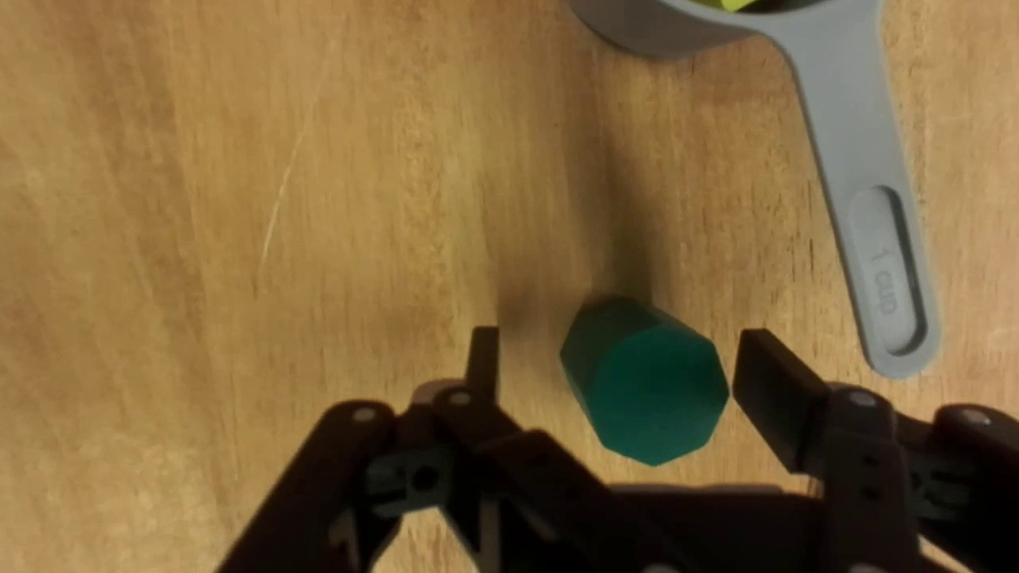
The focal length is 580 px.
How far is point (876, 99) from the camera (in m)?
0.123
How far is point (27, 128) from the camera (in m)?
0.167
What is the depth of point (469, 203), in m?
0.179
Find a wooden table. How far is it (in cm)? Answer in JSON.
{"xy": [359, 198], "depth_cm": 17.7}
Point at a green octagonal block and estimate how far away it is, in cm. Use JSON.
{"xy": [654, 393], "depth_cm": 15.1}
